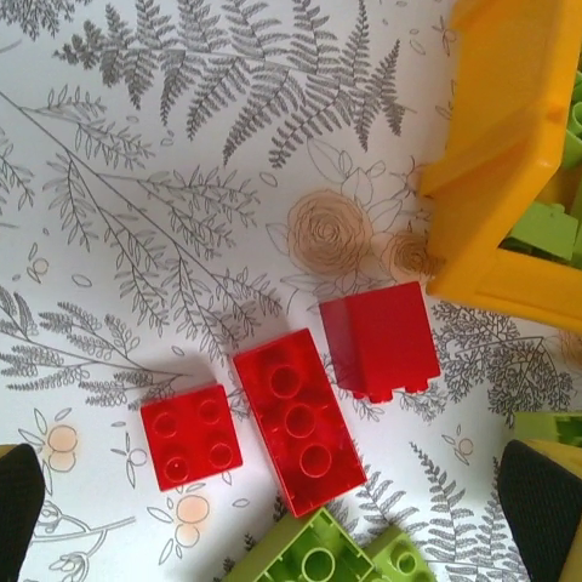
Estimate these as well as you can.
**how much further does the gripper need to advance to be level with the orange bin at (520, 45)
(in cm) Return JSON.**
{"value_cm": 13.7}

**If I wanted my jaws lined up with the orange bin at (520, 45), how far would I slide sideways in cm? Return JSON. Count right as positive.**
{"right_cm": 9.9}

